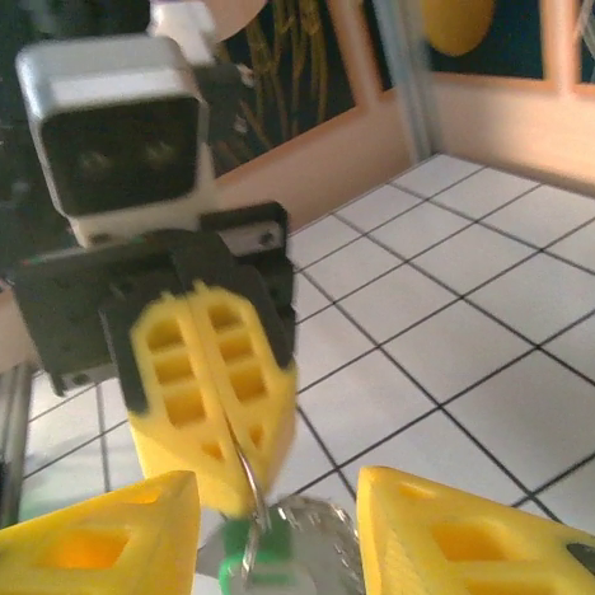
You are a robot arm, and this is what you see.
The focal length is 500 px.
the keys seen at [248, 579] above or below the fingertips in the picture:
Below.
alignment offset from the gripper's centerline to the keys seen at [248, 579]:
0.007 meters left / 0.050 meters down.
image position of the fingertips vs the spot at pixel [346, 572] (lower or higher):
Higher.
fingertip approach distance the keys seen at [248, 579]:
0.019 meters.
